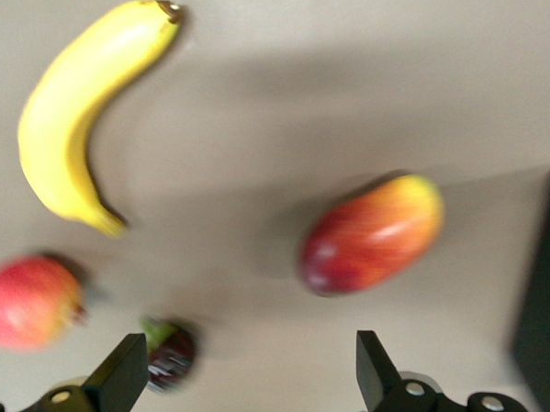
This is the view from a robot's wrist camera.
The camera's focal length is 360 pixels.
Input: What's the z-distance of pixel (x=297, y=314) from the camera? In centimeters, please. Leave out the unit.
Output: 35.0
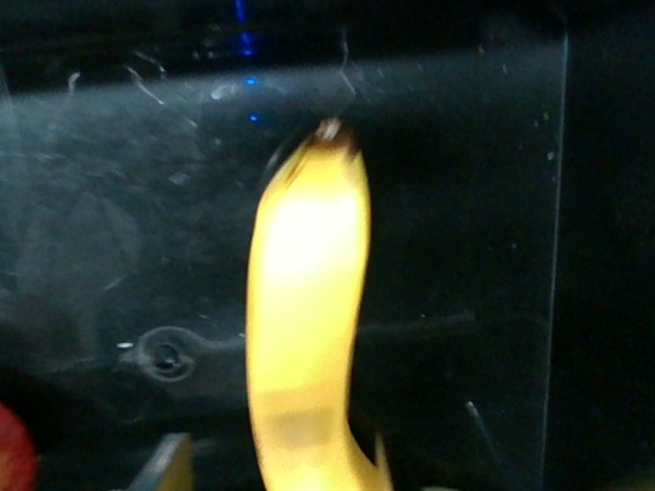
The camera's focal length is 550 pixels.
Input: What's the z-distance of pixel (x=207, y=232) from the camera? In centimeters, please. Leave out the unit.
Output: 19.2
